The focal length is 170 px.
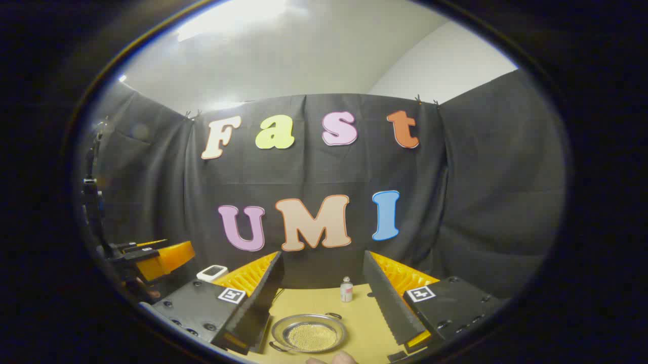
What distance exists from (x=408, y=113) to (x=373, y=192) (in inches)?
27.11

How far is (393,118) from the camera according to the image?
2.889 feet

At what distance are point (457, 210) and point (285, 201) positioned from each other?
0.95 m

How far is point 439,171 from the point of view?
2.673ft

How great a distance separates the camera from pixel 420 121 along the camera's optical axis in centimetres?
88.6

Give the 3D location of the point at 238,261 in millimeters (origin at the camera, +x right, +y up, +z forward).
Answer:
(-487, -484, 728)

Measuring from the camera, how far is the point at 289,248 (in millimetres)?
756

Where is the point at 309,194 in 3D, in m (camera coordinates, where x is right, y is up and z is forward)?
(-0.078, -0.048, 0.795)

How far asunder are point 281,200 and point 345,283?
0.56 meters

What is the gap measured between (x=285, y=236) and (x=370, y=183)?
0.53 meters

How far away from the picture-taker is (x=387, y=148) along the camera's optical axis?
33.20 inches

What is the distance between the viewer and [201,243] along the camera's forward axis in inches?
25.62

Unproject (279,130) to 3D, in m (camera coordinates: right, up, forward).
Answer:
(-0.255, 0.349, 0.831)

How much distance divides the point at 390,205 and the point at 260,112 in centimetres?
97.5

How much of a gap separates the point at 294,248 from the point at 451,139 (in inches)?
47.84

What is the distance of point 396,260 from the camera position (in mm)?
772

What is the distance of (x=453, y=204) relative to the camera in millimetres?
716

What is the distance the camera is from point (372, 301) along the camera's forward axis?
0.59 m
